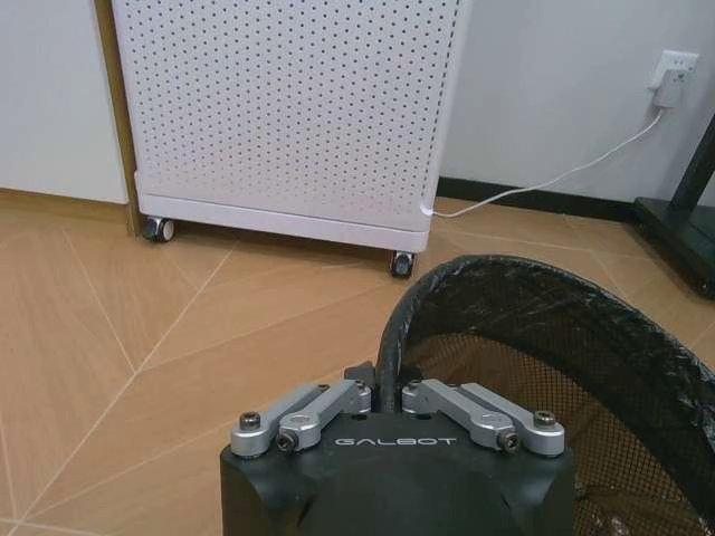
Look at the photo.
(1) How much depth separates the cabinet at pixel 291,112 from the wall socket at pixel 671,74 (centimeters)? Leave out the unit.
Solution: 31.0
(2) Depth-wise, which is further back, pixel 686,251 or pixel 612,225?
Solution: pixel 612,225
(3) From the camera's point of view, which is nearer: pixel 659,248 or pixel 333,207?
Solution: pixel 333,207
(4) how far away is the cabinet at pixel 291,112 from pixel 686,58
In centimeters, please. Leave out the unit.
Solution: 96.8
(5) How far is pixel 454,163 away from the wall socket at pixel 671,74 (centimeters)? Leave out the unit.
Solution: 53.9
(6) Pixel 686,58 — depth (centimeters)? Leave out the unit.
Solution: 102.7
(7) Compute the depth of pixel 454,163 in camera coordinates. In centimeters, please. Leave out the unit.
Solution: 122.7
